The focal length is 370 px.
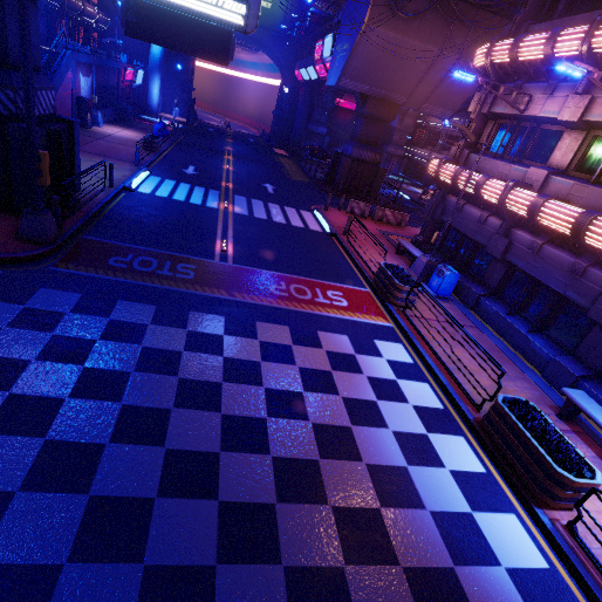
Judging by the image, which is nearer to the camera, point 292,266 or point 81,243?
point 81,243

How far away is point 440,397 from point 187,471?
6.67m

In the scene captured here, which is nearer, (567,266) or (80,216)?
(567,266)

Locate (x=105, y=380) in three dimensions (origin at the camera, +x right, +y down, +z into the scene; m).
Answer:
(-3.79, 1.54, 6.99)

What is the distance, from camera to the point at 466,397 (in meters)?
9.67

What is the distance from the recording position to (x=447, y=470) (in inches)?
295

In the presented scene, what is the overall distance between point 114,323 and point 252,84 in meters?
76.4

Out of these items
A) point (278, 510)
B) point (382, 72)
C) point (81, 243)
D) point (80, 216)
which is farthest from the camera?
point (382, 72)

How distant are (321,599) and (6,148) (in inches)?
553

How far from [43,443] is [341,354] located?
22.8 feet

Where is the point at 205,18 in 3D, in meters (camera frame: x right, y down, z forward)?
(-2.31, -6.73, 9.21)

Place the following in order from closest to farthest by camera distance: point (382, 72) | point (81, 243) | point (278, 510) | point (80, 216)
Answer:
point (278, 510), point (81, 243), point (80, 216), point (382, 72)

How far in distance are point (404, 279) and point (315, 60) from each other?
33.7 m

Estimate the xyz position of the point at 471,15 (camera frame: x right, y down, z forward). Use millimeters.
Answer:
(11139, -18735, 26388)

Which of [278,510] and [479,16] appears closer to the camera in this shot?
[278,510]

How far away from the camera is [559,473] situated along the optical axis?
268 inches

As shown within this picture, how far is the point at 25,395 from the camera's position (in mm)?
6163

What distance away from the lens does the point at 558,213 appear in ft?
38.3

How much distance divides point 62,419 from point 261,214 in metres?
16.1

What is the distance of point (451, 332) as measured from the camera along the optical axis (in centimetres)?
1310

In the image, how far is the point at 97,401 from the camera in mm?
6498

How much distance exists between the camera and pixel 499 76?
16.6 m

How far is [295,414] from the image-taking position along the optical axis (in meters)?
7.66
